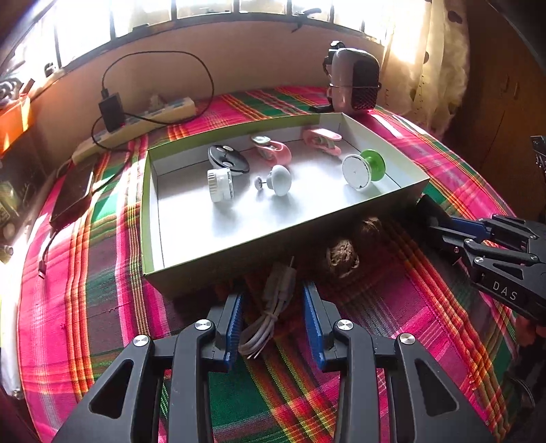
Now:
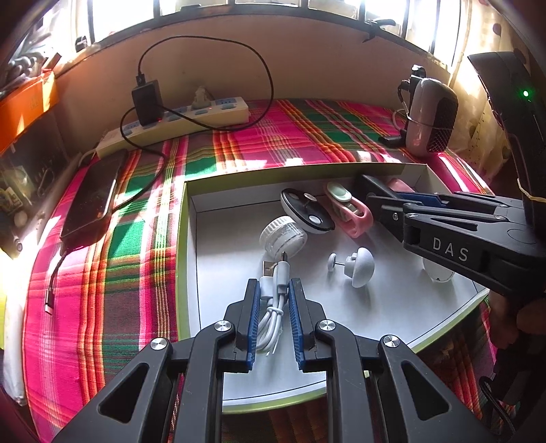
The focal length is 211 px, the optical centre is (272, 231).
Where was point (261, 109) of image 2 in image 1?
[205, 103]
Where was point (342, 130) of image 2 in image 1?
[275, 107]
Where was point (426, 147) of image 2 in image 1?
[351, 105]
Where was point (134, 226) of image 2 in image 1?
[111, 198]
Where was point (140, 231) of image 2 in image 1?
[115, 199]
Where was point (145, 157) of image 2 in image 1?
[115, 155]
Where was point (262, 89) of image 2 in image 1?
[205, 87]
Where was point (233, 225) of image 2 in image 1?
[184, 177]
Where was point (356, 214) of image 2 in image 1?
[274, 150]
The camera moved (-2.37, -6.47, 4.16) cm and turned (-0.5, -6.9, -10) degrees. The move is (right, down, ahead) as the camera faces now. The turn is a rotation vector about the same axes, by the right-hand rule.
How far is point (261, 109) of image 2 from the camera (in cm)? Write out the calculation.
Same point in image 1: (205, 103)
Lens distortion: too large to triangulate
Estimated depth ≈ 33.1 cm
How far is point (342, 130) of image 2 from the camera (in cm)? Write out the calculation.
Same point in image 1: (275, 107)
Lens distortion: too large to triangulate
Estimated depth ≈ 29.2 cm
